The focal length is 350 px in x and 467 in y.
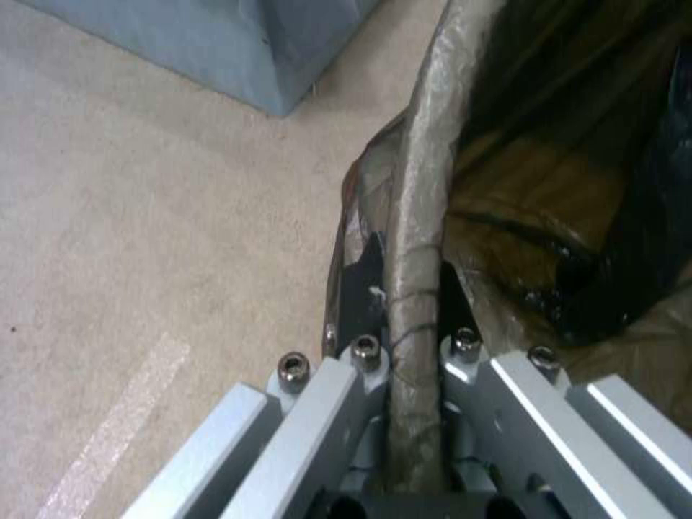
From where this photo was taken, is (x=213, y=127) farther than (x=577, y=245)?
Yes

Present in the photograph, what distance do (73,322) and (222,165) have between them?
27.0 cm

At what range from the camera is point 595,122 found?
200 millimetres

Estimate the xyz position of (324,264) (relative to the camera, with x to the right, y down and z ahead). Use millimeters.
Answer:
(-28, -2, 492)

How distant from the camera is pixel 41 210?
0.56 metres

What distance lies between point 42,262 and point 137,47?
15.78 inches

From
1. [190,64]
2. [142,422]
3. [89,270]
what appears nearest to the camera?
[142,422]

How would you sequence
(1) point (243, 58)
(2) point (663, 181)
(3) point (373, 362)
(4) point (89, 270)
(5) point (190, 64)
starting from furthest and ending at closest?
(5) point (190, 64) > (1) point (243, 58) > (4) point (89, 270) > (2) point (663, 181) > (3) point (373, 362)

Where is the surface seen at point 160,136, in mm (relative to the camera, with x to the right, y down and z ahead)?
(-330, -176, 634)

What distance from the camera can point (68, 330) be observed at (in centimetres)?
46.5

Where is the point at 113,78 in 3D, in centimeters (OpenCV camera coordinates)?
(-47.6, -29.3, 72.6)

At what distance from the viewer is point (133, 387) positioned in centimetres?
42.5

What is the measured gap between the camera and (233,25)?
54.8 cm

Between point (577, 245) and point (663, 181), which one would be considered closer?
point (663, 181)

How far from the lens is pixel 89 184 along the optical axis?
588 mm

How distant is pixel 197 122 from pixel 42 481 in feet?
1.51

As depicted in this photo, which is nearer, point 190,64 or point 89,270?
point 89,270

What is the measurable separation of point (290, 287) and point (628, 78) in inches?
14.95

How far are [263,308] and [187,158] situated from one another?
0.914 ft

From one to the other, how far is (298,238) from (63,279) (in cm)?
33.6

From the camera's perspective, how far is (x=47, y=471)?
1.265ft

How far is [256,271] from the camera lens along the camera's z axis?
0.49 metres

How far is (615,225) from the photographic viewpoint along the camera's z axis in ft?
0.73
